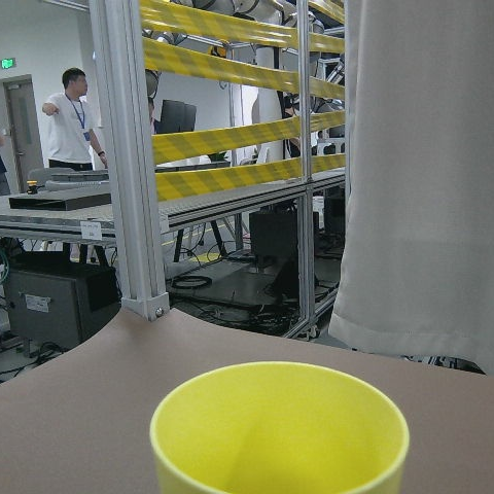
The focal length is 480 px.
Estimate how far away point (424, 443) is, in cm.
28.0
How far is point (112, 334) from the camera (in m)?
0.440
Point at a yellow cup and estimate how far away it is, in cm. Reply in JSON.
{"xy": [258, 427], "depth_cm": 18.1}
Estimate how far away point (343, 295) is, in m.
1.008
